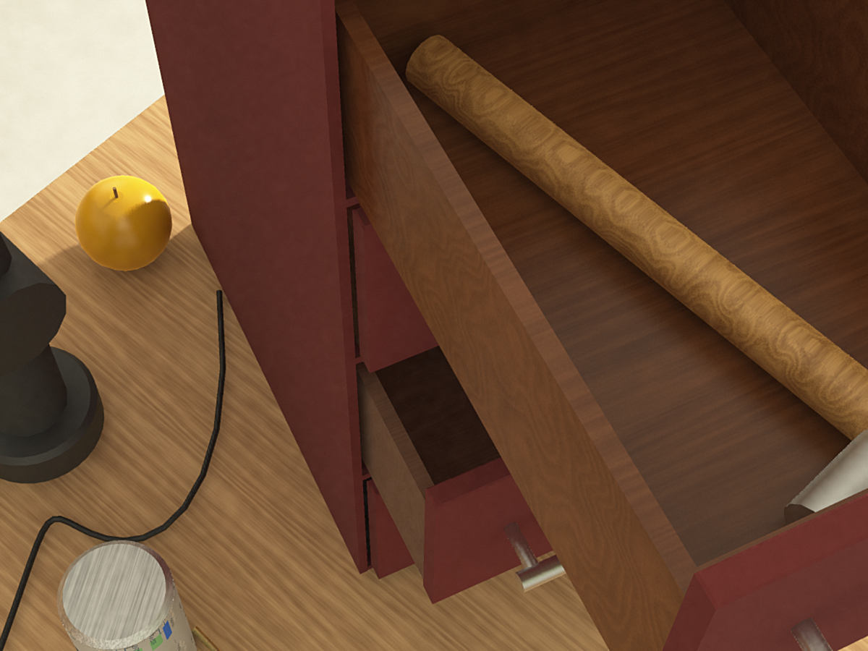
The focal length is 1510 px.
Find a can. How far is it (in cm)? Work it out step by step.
Position in the image: (122, 601)
Endpoints: (57, 595), (178, 595)
Span in the image = 178 − 57 = 121 px
True span ≈ 6.8 cm
Depth = focal length × true span ÷ span in the image = 1510 × 6.8 ÷ 121 = 84.9 cm
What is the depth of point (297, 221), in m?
0.74
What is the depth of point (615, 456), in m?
0.47
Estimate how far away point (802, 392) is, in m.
0.58
